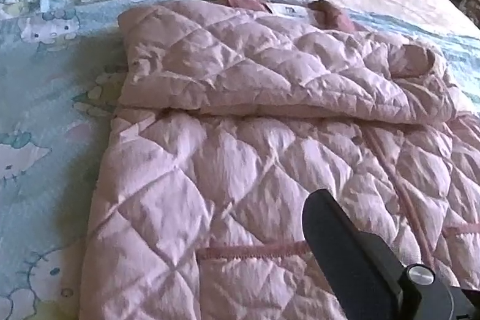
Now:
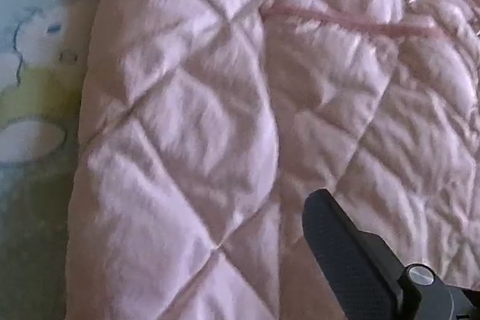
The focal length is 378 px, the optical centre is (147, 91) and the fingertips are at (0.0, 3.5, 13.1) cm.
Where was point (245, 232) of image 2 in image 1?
out of view
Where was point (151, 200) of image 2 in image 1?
out of view
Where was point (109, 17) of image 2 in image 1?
[92, 271]
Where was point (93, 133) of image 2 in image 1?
out of view
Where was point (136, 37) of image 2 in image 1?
[110, 291]
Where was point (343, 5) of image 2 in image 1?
[265, 233]
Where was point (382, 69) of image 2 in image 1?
[288, 286]
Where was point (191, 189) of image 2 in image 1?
out of view
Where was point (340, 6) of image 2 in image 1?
[263, 234]
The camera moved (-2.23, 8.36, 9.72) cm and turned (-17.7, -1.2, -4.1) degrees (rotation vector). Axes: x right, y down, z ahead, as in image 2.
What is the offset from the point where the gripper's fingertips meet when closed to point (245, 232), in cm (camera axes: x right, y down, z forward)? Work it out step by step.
Same point in image 1: out of view, so can't triangulate
Estimated depth ≈ 13.8 cm
Right of the camera ≈ 3.9 cm
Down from the camera ≈ 5.5 cm
From the fingertips = (right, down, depth) - fingertips = (3.9, 5.5, 13.8) - (0.0, 3.5, 13.1) = (3.9, 2.0, 0.7) cm
Would the fingertips close on that exact spot? no
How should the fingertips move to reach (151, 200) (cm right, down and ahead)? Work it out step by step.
Same point in image 1: out of view, so can't triangulate
Estimated depth ≈ 13.6 cm
Right of the camera = (x - centre x) · depth / focal length = (151 - 147) · 13.6 / 378 = 0.1 cm
Down from the camera = (y - centre y) · depth / focal length = (200 - 91) · 13.6 / 378 = 3.9 cm
From the fingertips = (right, down, depth) - fingertips = (0.1, 3.9, 13.6) - (0.0, 3.5, 13.1) = (0.1, 0.4, 0.5) cm
Would the fingertips close on that exact spot? yes
